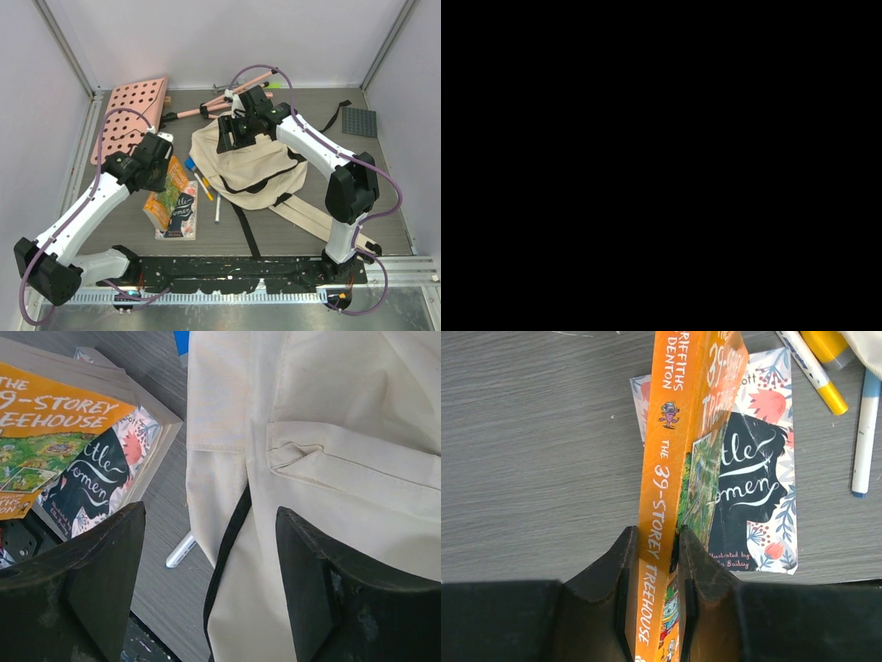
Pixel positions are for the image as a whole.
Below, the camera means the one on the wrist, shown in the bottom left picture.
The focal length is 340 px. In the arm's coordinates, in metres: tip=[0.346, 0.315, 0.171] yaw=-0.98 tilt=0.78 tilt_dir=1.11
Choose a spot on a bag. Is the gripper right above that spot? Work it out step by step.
Bag: at (392, 440)
Going straight down, the gripper lands at: (277, 466)
Offset right in the image ~ 0.072 m
Offset up in the image ~ 0.023 m
Image right, in the arm's axes = (cos(yaw), sin(yaw)) = (cos(-0.98), sin(-0.98)) = (0.557, -0.830)
Image up, in the arm's axes = (-sin(yaw), cos(yaw)) = (0.830, 0.557)
Move = offset right * image right + offset up * image up = 0.072 * (0.557, -0.830) + 0.023 * (0.830, 0.557) = (0.059, -0.047) m
New position = tip + move = (0.346, 0.315) + (0.059, -0.047) = (0.405, 0.268) m
Distance to move = sqrt(0.059**2 + (-0.047)**2) = 0.075 m
Lined up (within 0.02 m)? 0.075 >= 0.02, so no
